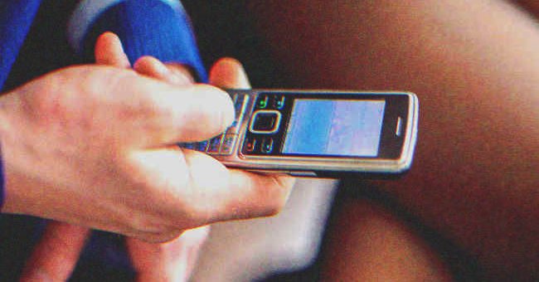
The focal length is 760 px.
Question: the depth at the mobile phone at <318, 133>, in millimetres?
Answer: About 300 millimetres.

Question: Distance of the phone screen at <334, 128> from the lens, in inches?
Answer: I'd estimate 11.8 inches.

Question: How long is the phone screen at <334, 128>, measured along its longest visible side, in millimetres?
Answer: close to 38 millimetres

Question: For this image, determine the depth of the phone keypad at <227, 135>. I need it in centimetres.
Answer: Close to 30.5 centimetres.

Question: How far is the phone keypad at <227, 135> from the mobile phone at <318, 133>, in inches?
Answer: My estimate is 1.4 inches.

